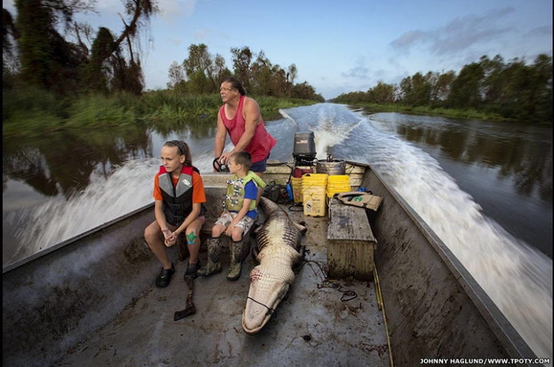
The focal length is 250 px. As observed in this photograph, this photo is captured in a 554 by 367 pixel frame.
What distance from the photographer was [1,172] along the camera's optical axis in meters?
6.59

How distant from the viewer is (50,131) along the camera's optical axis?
33.4ft

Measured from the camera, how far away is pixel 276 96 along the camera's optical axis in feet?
171

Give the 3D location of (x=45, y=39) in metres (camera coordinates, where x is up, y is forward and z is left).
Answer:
(6.75, 11.70, 10.88)

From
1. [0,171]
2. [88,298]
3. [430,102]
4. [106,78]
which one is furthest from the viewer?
[430,102]

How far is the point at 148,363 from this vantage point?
2115 millimetres

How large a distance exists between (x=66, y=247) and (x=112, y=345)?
1015 mm

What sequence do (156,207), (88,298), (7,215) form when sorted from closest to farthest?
(88,298), (156,207), (7,215)

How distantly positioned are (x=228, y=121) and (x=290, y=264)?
7.58ft

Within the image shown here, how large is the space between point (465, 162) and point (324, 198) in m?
9.92

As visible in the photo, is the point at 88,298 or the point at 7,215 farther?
the point at 7,215

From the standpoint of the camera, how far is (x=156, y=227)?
9.68 ft

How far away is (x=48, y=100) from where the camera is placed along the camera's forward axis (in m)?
10.6

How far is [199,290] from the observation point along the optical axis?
292 centimetres

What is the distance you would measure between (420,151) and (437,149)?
218 cm

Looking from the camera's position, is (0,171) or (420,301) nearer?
(420,301)

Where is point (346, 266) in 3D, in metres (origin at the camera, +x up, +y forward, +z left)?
(-0.97, 2.91, -0.81)

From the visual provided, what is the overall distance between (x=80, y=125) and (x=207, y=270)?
12.3 m

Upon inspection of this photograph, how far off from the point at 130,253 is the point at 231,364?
1786 millimetres

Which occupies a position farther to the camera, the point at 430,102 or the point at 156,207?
the point at 430,102

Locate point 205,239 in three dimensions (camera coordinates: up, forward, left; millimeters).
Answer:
(-794, 3547, 1013)

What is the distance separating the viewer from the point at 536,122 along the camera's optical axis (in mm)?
3607

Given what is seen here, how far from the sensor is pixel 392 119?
33.0 m
